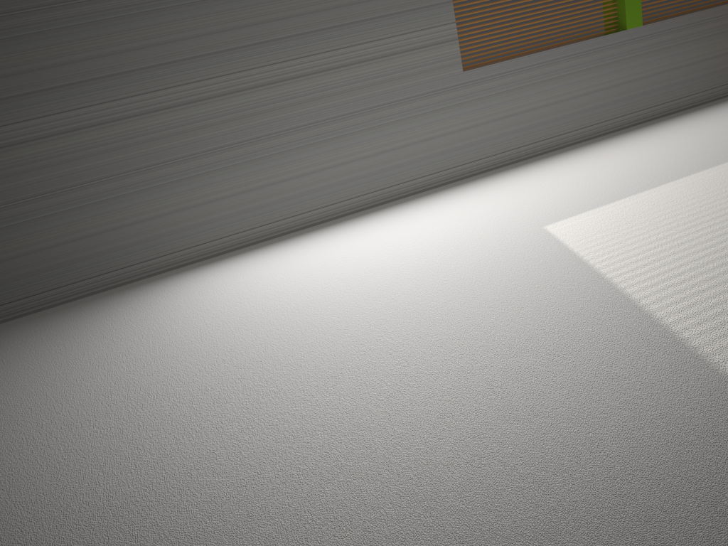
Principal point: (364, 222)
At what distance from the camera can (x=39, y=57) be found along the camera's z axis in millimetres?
3050

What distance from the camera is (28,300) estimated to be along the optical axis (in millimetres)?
3284

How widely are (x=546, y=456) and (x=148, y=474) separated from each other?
113 cm

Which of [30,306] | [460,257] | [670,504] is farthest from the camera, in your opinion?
[30,306]

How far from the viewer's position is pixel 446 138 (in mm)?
3935

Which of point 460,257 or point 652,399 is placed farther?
point 460,257

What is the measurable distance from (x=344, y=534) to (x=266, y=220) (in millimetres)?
2353

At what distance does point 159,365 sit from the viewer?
8.07 feet

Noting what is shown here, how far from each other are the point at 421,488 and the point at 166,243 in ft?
7.68

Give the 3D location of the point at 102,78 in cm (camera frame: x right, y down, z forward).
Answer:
(-132, -73, 317)

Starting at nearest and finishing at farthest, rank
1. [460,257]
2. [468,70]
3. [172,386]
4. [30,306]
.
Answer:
1. [172,386]
2. [460,257]
3. [30,306]
4. [468,70]

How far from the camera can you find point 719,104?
452 cm

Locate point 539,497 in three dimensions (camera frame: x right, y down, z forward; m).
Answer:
(0.41, 0.64, 1.46)

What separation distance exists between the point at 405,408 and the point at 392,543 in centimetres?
50

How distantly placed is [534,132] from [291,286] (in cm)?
210

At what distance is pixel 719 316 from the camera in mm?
2003

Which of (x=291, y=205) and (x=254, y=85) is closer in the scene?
(x=254, y=85)

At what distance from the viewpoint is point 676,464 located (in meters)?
1.47

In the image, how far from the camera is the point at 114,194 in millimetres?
3316

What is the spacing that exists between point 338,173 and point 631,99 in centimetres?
219

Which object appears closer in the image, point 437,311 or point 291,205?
point 437,311

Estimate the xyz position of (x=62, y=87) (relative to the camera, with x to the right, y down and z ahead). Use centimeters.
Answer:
(-150, -67, 312)

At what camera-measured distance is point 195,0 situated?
10.6 feet
